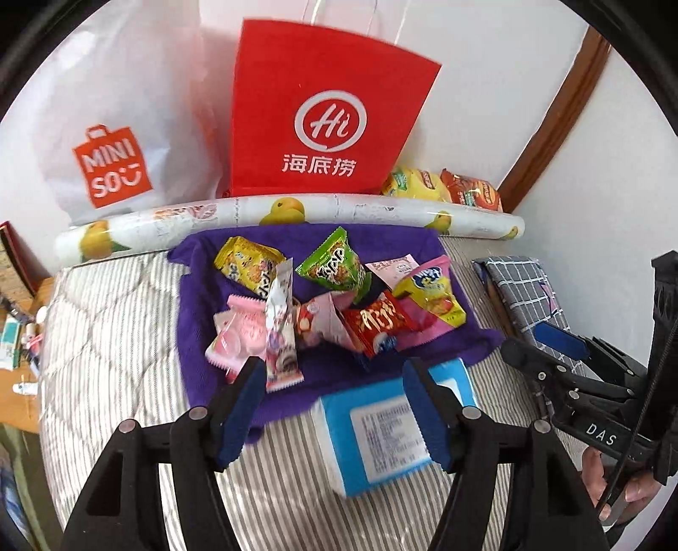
How far is the spot at pixel (222, 352) from me, looking through this camera? No need to be exact. Spell it out. Two hundred twelve millimetres.
How far is the spot at pixel (379, 302) from where the picture was taken? No need to be exact. Spell it out. Two hundred seventy-seven millimetres.
Quick one: the spot at pixel (132, 176) or the spot at pixel (479, 342), which is farther out from the camera? The spot at pixel (479, 342).
farther from camera: the spot at pixel (435, 489) or the spot at pixel (423, 449)? The spot at pixel (435, 489).
How far back from the lens is the spot at pixel (243, 458)? No need to be exact. Spell it out. One hundred ninety-seven millimetres.
